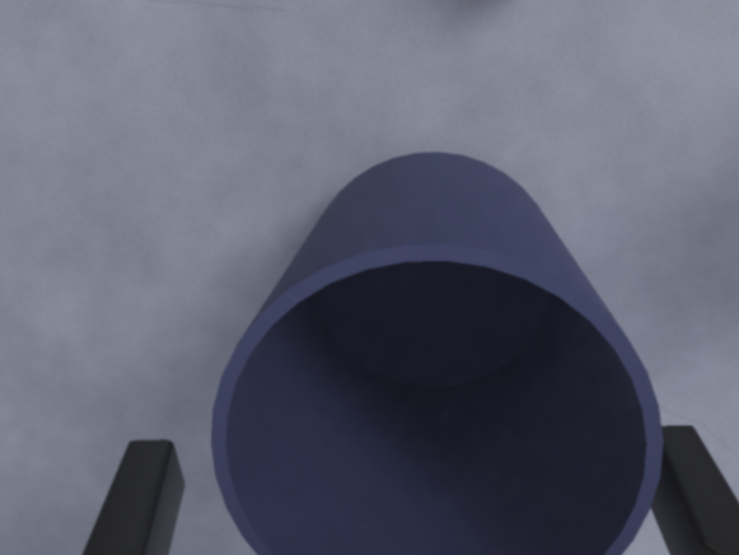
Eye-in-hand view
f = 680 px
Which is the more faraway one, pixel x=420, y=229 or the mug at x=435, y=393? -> The mug at x=435, y=393
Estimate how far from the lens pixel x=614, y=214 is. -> 22.3 centimetres
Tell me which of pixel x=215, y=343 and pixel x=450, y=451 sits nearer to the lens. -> Pixel x=450, y=451
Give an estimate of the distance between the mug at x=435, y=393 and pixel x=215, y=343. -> 8.2 centimetres
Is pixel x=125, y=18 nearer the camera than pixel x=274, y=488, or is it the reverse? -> Pixel x=274, y=488
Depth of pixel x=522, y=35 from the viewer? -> 20.8 centimetres
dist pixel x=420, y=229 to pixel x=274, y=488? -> 7.1 centimetres
